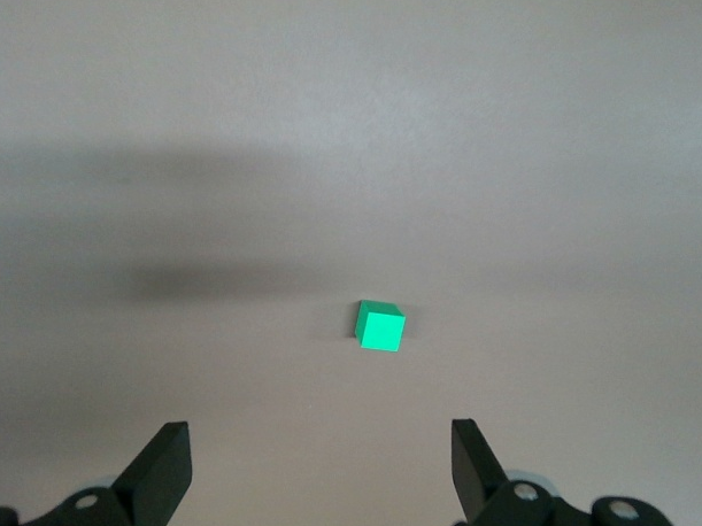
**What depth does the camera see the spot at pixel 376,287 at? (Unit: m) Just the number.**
0.425

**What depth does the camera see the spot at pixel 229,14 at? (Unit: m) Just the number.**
0.345

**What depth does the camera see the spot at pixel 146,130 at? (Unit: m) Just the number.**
0.358

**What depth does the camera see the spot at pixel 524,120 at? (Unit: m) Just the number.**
0.402

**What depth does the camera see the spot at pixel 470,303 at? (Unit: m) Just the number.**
0.444

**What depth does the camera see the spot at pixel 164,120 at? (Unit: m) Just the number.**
0.358

